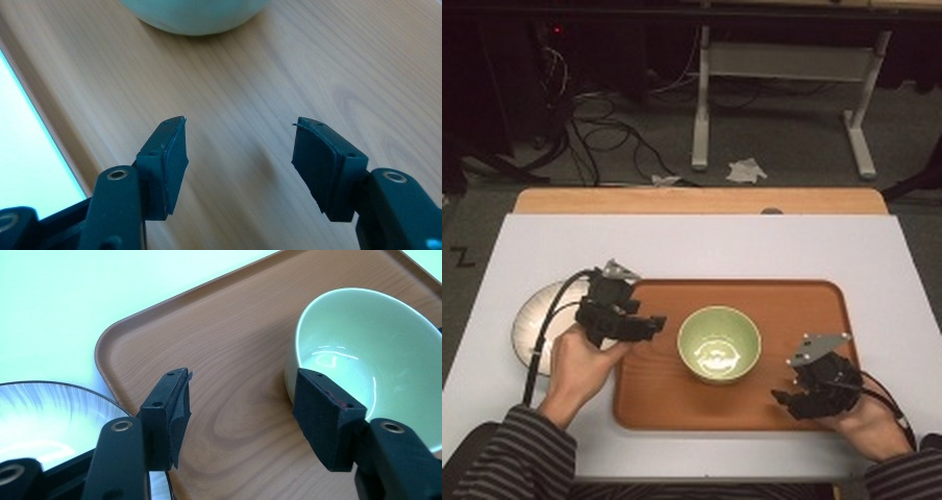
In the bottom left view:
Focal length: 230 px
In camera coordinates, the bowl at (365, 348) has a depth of 20 centimeters.
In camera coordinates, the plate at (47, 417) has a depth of 15 centimeters.
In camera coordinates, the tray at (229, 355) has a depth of 21 centimeters.
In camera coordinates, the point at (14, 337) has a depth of 18 centimeters.
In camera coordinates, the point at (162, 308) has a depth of 21 centimeters.
